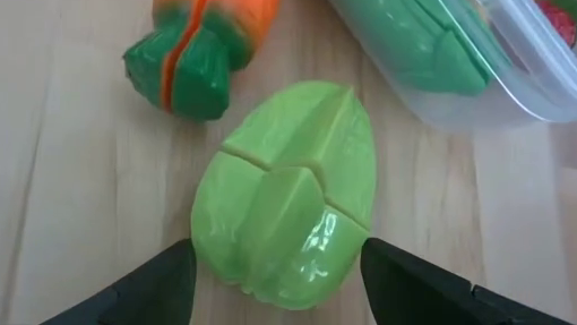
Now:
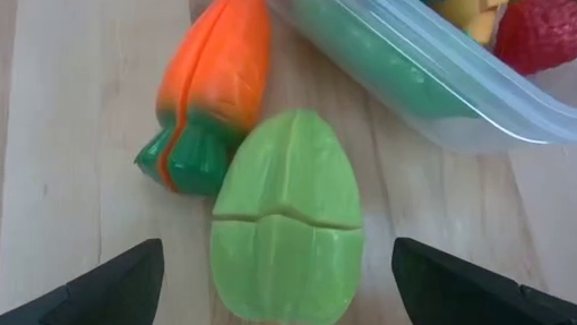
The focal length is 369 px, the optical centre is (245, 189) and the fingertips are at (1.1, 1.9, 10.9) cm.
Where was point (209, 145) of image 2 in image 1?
[220, 57]
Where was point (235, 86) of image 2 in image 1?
out of view
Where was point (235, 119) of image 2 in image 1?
[251, 35]
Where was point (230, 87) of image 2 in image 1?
out of view
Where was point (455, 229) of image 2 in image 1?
[417, 210]
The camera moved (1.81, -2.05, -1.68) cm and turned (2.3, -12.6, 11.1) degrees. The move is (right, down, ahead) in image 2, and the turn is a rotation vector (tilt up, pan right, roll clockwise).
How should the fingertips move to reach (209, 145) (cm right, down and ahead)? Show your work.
Same point in image 1: (220, 57)
Lens distortion: small
With the camera's turn undone = (220, 57) rotated by (-2.3, 12.6, -11.1) degrees = (277, 73)
Parallax in y = 73 - 145 = -72 px
Pixels from centre = 73 - 189 = -116 px
Depth = (focal length × move down - pixels from centre × move ahead) / parallax = (369 × (-2.05) - (-116) × (-1.68)) / (-72) = (-756.45 - 194.88) / (-72) = -951.33 / (-72) = 13.2 cm
Right of the camera = (x - centre x) × depth / focal length = (209 - 245) × 13.2 / 369 = -1.3 cm
Down from the camera = (y - centre y) × depth / focal length = (145 - 189) × 13.2 / 369 = -1.6 cm
From the fingertips = (right, down, depth) - fingertips = (-1.3, -1.6, 13.2) - (1.1, 1.9, 10.9) = (-2.4, -3.5, 2.3) cm
Would closing now pinch that exact spot? no
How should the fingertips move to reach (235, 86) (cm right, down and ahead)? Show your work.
Same point in image 1: out of view, so can't triangulate
Depth by eye ≈ 12.9 cm
Right of the camera = (x - centre x) × depth / focal length = (235 - 245) × 12.9 / 369 = -0.3 cm
Down from the camera = (y - centre y) × depth / focal length = (86 - 189) × 12.9 / 369 = -3.6 cm
From the fingertips = (right, down, depth) - fingertips = (-0.3, -3.6, 12.9) - (1.1, 1.9, 10.9) = (-1.4, -5.5, 2.0) cm
Would closing now pinch that exact spot? no
